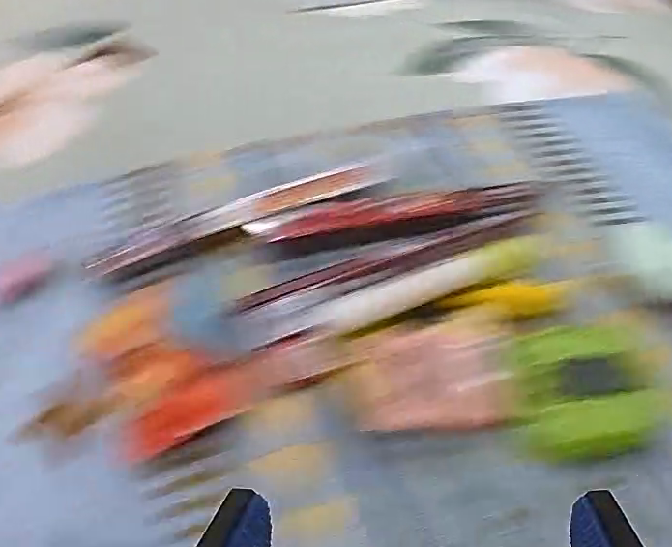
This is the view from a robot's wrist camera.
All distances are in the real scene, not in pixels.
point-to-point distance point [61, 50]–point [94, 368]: 38.2 centimeters
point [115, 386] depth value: 25.3 centimeters
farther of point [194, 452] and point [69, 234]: Point [69, 234]
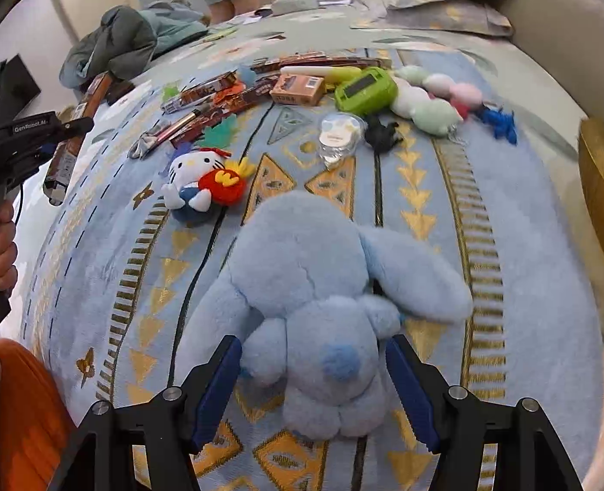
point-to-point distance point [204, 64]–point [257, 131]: 44.6 centimeters
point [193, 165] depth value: 21.0 centimeters
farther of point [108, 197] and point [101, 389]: Point [108, 197]
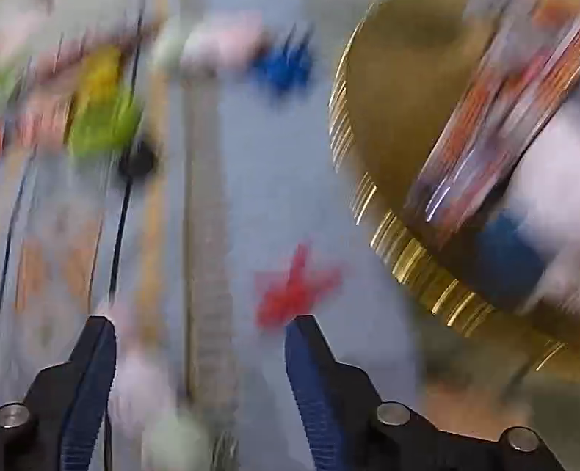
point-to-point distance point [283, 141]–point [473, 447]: 26.0 centimeters
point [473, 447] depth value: 7.8 centimeters
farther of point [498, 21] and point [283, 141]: Point [283, 141]
